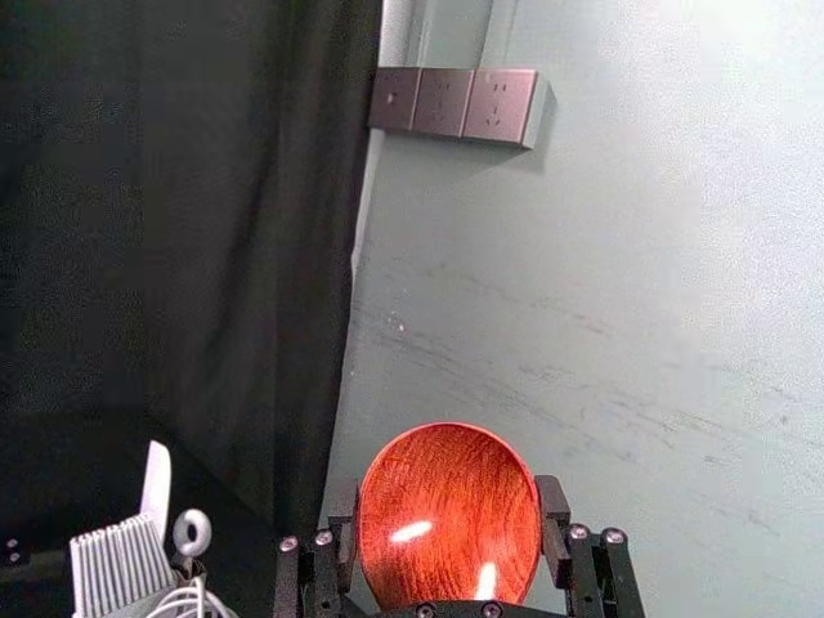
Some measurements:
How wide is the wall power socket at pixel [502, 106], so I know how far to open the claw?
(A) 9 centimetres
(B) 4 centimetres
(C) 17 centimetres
A
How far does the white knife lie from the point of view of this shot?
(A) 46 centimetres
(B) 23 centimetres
B
